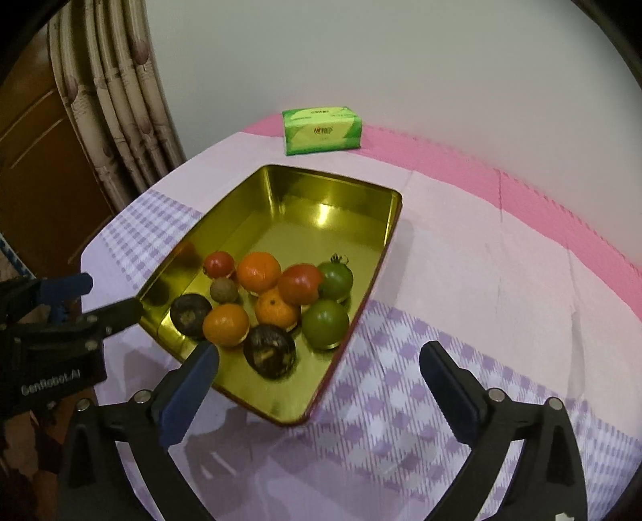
Pixel (305, 483): more than 3 inches from the lens or not? (Y/N)
Answer: Y
Looking at this photo, would you say pixel (462, 145) is nearer to the camera than pixel (305, 344)? (Y/N)
Answer: N
What's the camera depth reading for pixel (293, 202), in inches? Round it. Digits only.
Answer: 12
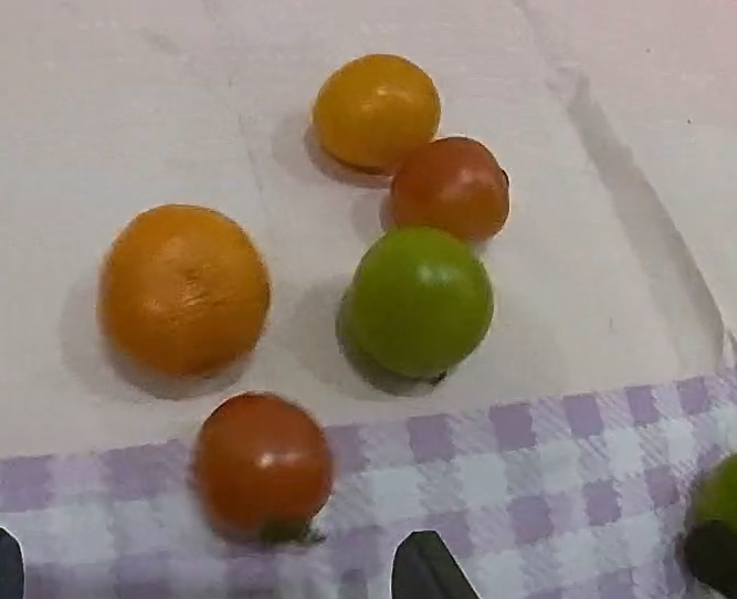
Pixel (219, 296): more than 2.6 inches from the lens or not? (Y/N)
Answer: Y
Looking at this photo, would you say pixel (10, 103) is nearer to the camera than pixel (273, 548)? (Y/N)
Answer: N
What's the camera depth reading for pixel (275, 450), in inches? Round it. Digits only.
Answer: 5
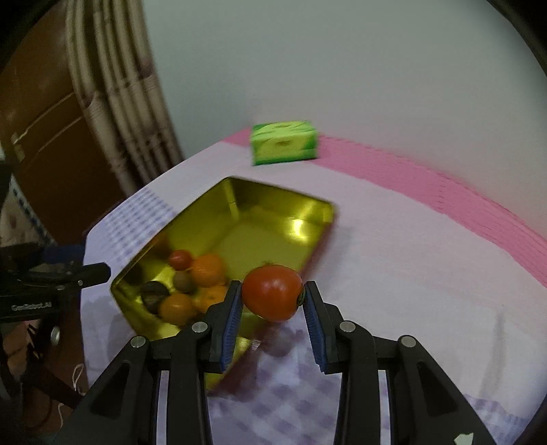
Pixel (265, 228): more than 20 inches from the lens or not? (Y/N)
Answer: N
Looking at this photo, would you say pixel (217, 232) is nearer to the camera than pixel (339, 322)? (Y/N)
Answer: N
What's the camera depth reading for pixel (280, 341), in inches? Round it. Digits only.
Answer: 7
